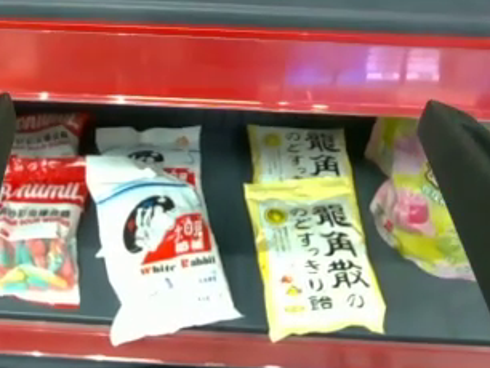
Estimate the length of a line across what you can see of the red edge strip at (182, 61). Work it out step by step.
True span ≈ 3.8 cm
Edge pixels: (181, 106), (184, 28)
Span in pixels = √((184 − 181)² + (106 − 28)²) = 78 px
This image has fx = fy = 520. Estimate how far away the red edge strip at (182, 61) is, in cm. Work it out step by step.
Depth = focal length × true span ÷ span in pixels = 520 × 3.8 ÷ 78 = 25.3 cm
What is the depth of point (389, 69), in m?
0.242
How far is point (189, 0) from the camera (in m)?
0.243
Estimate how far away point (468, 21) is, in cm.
23.4
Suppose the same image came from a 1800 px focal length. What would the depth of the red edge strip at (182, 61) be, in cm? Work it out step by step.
Depth = focal length × true span ÷ span in pixels = 1800 × 3.8 ÷ 78 = 87.7 cm
